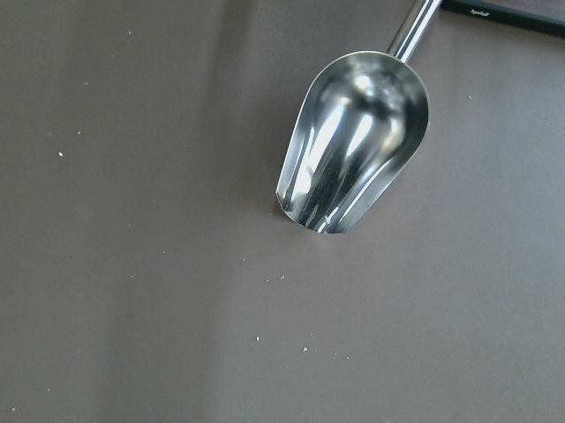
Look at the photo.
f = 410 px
Any metal scoop in view?
=> yes
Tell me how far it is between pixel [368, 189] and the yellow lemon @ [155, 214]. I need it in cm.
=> No yellow lemon in view, so I can't say.
Say the depth of pixel [504, 162]. I need it in cm.
=> 36.3 centimeters
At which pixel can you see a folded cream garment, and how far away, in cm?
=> I don't see any folded cream garment in this image.
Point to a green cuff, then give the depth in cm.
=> I'd need a view that shows the green cuff, and this one doesn't.
